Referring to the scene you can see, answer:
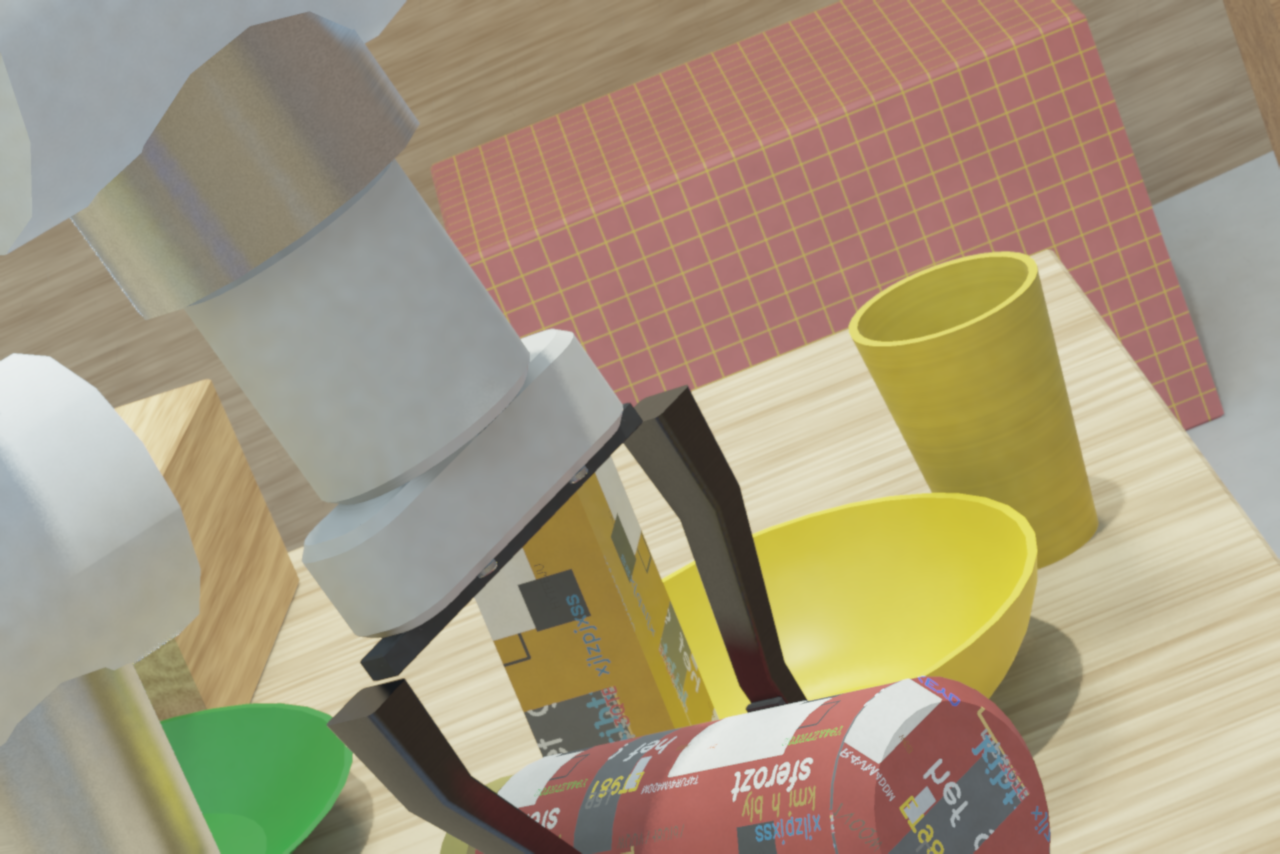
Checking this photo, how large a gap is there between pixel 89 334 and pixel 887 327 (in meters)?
2.797

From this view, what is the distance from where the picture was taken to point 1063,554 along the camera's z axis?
1.400 m

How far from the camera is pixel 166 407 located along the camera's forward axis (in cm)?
159.8

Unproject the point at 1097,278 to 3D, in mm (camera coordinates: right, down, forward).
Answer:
(412, -134, 3753)

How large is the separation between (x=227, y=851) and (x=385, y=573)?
0.580m

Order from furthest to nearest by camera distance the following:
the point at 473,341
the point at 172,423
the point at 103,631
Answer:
the point at 172,423 → the point at 103,631 → the point at 473,341

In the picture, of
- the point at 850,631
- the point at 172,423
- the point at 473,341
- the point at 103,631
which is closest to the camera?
the point at 473,341

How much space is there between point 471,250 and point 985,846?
2.849m

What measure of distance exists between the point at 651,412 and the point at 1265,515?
2716mm

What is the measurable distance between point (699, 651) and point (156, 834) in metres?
0.259

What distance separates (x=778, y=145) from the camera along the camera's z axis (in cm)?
367.9

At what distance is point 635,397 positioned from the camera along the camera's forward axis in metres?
3.739

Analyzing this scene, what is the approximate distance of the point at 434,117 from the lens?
4165mm

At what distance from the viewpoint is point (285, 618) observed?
161.5 centimetres

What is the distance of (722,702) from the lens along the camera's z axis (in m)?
1.370

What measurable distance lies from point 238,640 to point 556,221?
7.036ft

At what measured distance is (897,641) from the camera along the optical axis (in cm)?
136.6

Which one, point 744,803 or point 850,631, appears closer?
point 744,803

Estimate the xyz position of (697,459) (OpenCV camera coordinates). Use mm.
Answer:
(13, 7, 927)

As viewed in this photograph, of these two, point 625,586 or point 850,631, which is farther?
point 850,631

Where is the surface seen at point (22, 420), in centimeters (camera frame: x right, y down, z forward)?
(-17.1, -0.2, 115.3)

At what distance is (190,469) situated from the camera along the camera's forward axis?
5.119ft
